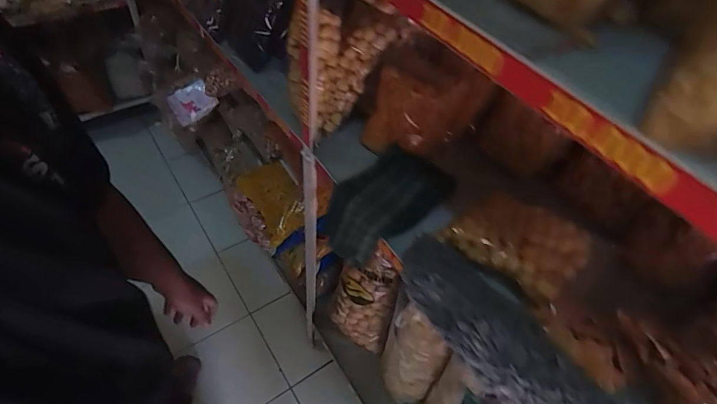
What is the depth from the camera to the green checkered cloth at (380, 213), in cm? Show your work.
Opposite edges: (331, 249), (438, 167)
Actual size parallel to the image plane ≈ 21.7 cm
Size in the image = √((438 - 331)² + (249 - 167)²) = 135 px
Focal length ≈ 420 px
Distance = focal length · actual size / size in the image = 420 · 21.7 / 135 = 67.5 cm
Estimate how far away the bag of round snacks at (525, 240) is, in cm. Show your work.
Opposite edges: (465, 208), (576, 276)
Actual size parallel to the image plane ≈ 18.2 cm
Size in the image = √((576 - 465)² + (276 - 208)²) = 130 px
Distance = focal length · actual size / size in the image = 420 · 18.2 / 130 = 58.8 cm
